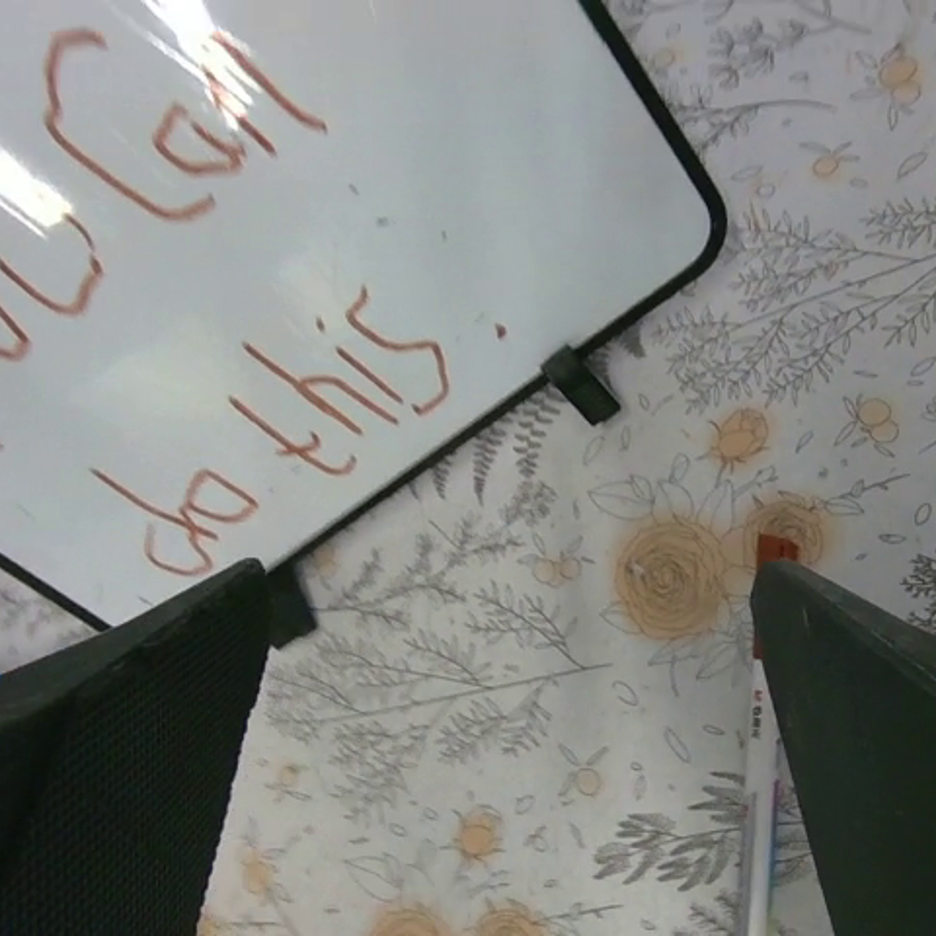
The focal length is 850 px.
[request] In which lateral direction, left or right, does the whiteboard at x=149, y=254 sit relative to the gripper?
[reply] left
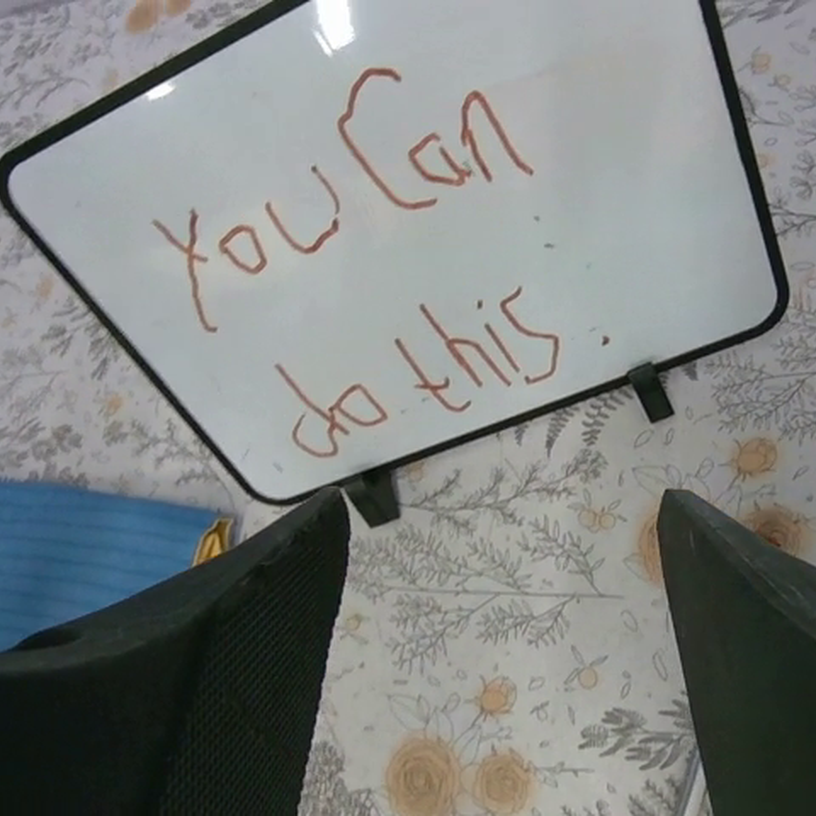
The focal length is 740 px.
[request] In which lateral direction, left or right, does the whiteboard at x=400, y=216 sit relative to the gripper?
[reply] left
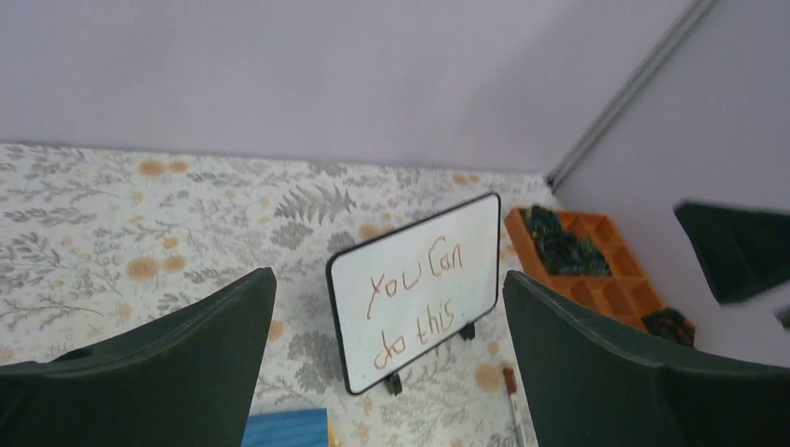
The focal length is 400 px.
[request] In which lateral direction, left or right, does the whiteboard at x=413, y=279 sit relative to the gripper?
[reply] right
